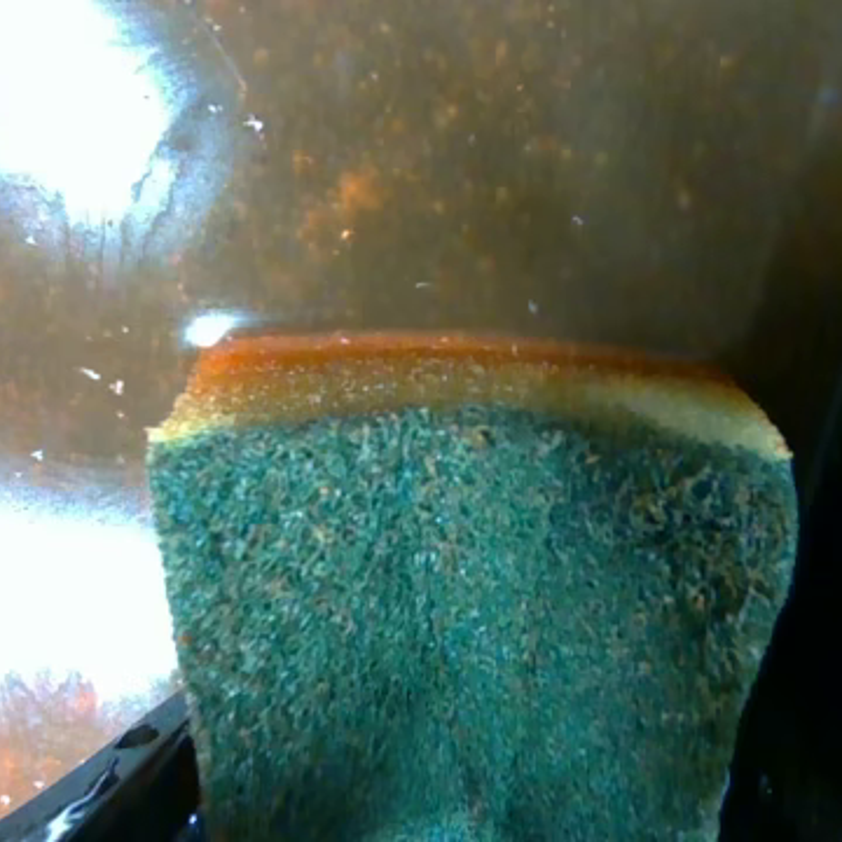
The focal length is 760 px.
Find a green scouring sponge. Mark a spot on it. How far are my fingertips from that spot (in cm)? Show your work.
Where the fingertips would meet: pixel (492, 692), depth ≈ 9.5 cm
Green scouring sponge: pixel (478, 518), depth ≈ 7.0 cm
Ahead = object depth - fingertip depth = 7.0 - 9.5 = -2.5 cm
Right of the fingertips ≈ -0.1 cm
Down from the fingertips ≈ -2.5 cm
Total distance = √(ahead² + right² + down²) = √((-2.5)² + (-0.1)² + (-2.5)²) = 3.5 cm
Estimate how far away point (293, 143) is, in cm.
7.6
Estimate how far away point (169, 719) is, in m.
0.07
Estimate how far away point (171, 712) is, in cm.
7.5
